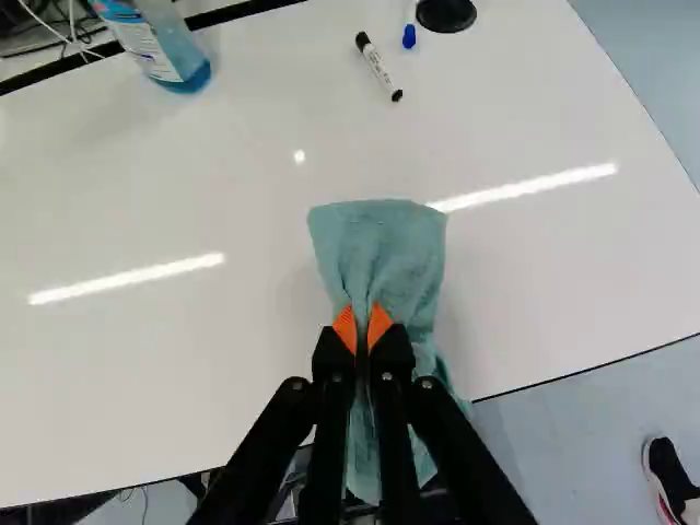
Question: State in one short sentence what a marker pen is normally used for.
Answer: It is used for writing or drawing on a surface.

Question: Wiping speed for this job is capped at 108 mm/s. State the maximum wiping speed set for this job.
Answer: 108 mm/s

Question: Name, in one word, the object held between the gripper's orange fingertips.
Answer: Cloth

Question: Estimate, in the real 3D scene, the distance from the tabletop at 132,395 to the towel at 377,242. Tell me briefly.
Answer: Around 0.304 m.

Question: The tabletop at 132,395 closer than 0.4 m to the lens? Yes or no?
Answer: Yes.

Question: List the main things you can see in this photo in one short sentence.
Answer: A teal cloth held by a black and orange gripper, a white table, a marker, a bottle of blue liquid, a round black object and a shoe are in view.

